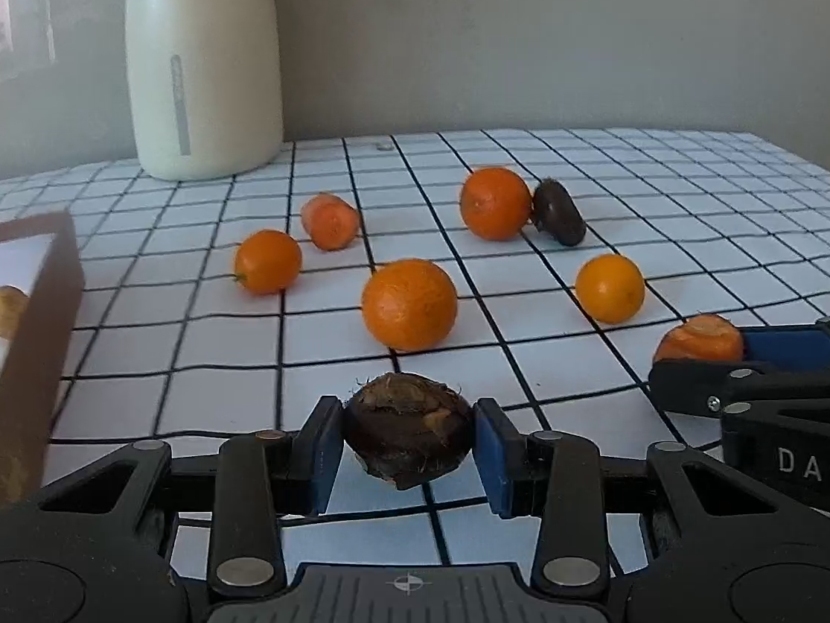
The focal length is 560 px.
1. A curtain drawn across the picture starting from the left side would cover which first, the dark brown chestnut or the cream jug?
the cream jug
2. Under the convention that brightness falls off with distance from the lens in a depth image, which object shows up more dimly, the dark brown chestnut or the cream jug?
the cream jug
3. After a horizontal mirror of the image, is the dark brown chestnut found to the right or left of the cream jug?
left
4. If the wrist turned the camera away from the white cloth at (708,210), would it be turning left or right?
left
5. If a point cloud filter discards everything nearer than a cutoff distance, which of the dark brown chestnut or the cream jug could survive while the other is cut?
the cream jug
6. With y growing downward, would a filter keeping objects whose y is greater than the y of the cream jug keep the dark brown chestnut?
yes
